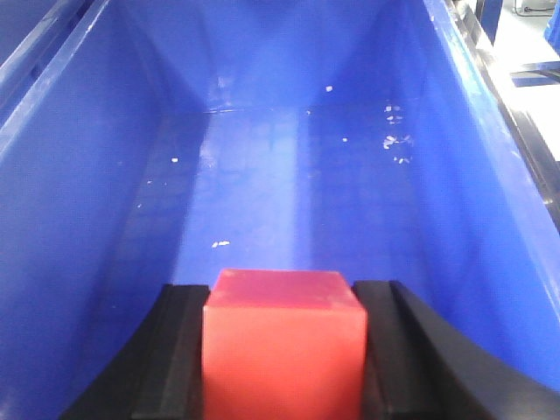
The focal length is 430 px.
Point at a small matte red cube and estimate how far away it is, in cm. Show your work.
Pixel: (284, 350)
Endpoints: (202, 344), (367, 344)
Size in pixels = 367 − 202 = 165 px
Real size ≈ 3.4 cm
Distance from the camera = focal length × real size / size in pixels = 430 × 3.4 / 165 = 8.9 cm
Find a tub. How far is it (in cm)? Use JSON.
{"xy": [80, 176], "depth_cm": 39.1}
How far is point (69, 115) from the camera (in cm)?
38.2
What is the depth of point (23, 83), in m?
0.399
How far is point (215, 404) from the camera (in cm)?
9.1
